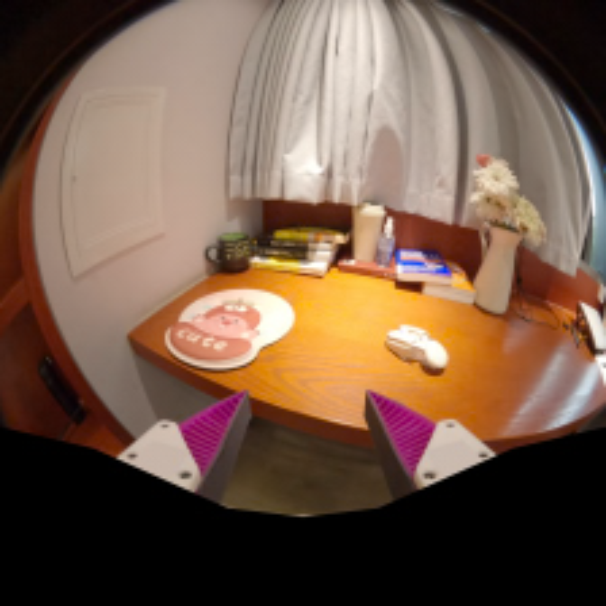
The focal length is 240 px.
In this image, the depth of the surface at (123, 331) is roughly 0.371 m.
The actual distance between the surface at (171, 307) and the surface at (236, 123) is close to 0.525 m.
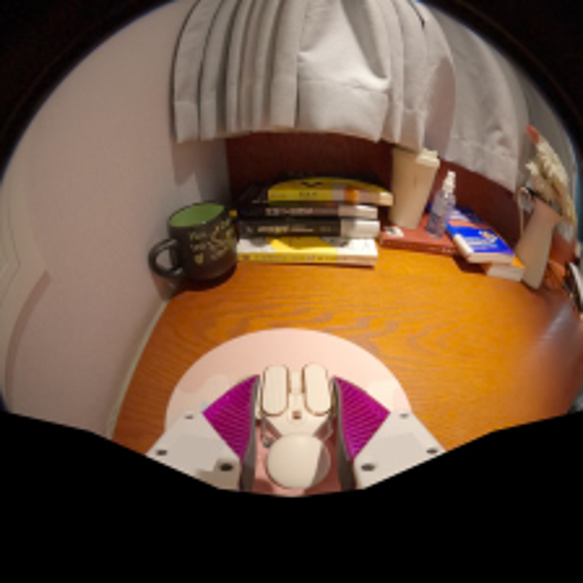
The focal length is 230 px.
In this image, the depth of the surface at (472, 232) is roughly 0.342 m.
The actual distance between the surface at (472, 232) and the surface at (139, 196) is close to 0.565 m.
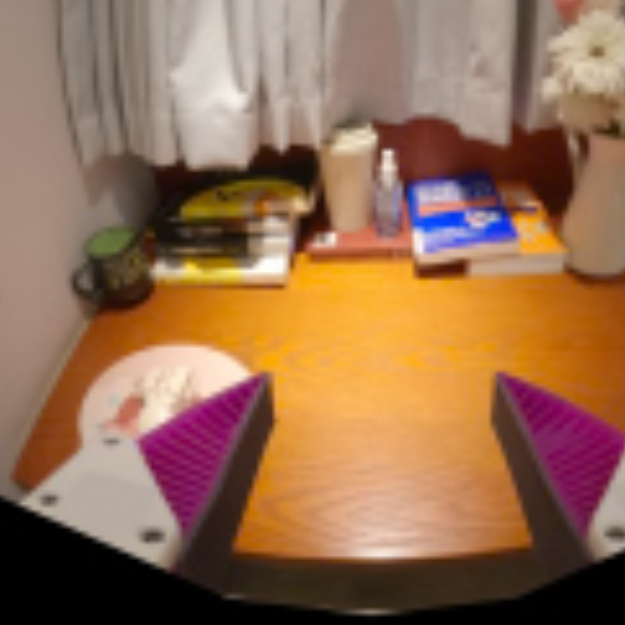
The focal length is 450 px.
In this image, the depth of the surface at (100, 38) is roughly 0.489 m.
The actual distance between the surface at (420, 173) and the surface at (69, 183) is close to 0.570 m.
